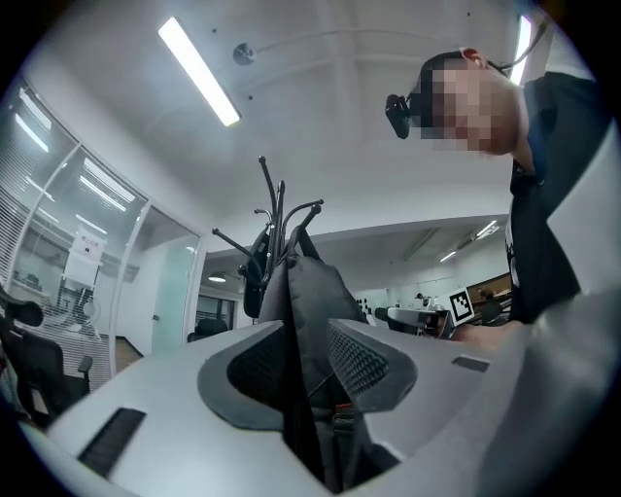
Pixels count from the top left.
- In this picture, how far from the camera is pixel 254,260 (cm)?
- I'd estimate 40.7 centimetres.
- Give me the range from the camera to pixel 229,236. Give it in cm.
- Close to 209.3 centimetres.
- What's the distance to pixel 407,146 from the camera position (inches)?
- Estimated at 79.7 inches.
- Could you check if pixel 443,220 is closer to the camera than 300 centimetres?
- yep
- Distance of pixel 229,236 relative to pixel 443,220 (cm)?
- That's roughly 293.6 centimetres.
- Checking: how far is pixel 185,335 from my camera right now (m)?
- Approximately 1.380 metres.
